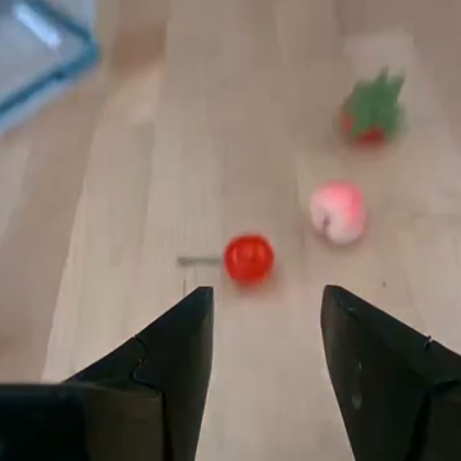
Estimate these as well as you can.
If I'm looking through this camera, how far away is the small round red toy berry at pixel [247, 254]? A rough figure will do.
The depth is 0.20 m.
